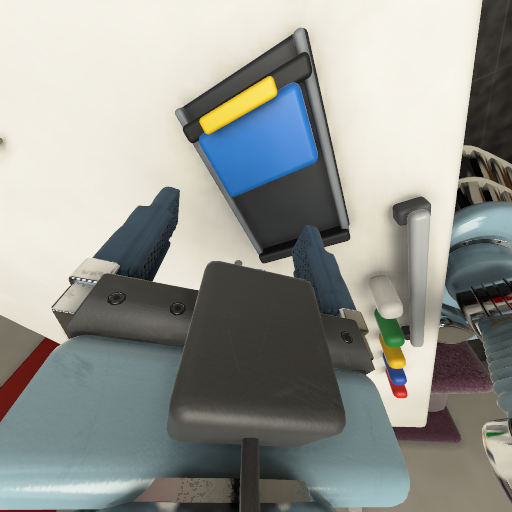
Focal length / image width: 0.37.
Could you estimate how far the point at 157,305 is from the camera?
0.213 feet

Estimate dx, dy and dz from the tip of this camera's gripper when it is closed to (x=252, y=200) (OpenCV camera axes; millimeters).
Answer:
(7, -39, 80)

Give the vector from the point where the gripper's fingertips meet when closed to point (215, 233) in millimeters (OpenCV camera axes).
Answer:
(-44, -6, 127)

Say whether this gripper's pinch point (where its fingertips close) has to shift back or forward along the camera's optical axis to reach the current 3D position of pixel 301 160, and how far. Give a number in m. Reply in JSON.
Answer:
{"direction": "forward", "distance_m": 0.021}

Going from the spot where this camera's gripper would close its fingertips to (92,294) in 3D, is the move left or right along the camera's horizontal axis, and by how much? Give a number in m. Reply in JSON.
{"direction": "left", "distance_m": 0.037}

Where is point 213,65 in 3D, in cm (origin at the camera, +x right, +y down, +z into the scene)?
(-3.4, -15.5, 17.0)

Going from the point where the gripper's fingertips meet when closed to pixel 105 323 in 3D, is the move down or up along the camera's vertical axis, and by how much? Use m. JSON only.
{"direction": "down", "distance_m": 0.042}

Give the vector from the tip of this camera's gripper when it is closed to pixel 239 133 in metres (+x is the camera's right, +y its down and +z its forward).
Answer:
(-0.003, -0.074, 0.012)

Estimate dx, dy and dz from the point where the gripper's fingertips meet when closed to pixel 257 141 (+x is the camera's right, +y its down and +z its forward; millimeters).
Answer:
(12, -69, 15)

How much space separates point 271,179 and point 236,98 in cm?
6.7

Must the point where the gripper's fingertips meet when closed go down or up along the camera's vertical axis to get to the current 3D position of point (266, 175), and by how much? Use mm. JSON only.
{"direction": "up", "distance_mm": 48}

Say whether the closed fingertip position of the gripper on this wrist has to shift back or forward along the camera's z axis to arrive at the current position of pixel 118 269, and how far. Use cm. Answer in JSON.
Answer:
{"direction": "back", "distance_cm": 7.5}

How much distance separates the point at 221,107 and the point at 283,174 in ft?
0.231

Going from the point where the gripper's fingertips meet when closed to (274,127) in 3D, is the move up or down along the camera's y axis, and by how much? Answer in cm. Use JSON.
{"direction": "up", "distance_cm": 7.6}

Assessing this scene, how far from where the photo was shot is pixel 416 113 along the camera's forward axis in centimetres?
17.7

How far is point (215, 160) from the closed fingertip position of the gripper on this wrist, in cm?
7.1

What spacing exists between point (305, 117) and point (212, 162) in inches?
3.30

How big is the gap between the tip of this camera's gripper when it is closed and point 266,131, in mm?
77

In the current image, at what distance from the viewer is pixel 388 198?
0.745 ft

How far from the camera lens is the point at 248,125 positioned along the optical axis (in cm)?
16.4
